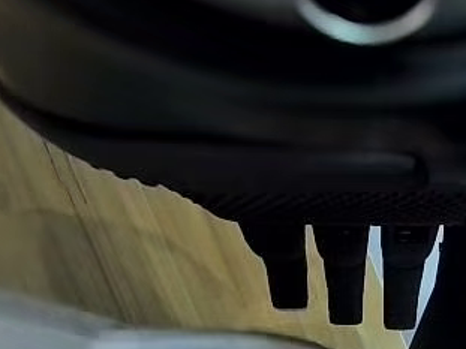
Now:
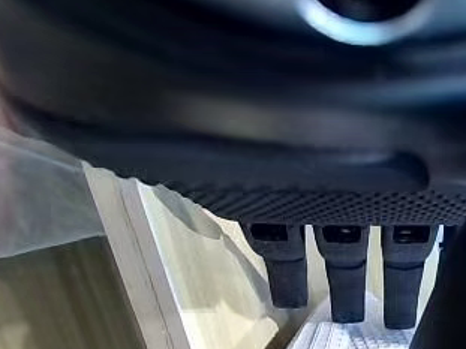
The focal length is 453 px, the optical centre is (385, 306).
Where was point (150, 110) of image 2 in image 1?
on the gripper
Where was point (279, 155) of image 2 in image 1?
on the gripper
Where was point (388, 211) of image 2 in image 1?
on the gripper
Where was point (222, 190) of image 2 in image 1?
on the gripper
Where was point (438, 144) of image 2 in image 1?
on the gripper
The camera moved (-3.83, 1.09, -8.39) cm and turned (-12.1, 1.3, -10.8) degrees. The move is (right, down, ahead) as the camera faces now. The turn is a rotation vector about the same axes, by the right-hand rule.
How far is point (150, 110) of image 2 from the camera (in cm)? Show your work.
In image 1: it moves with the camera, so can't triangulate
Depth ≈ 5.2 cm
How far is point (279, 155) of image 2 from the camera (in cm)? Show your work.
In image 1: it moves with the camera, so can't triangulate
Depth ≈ 5.6 cm
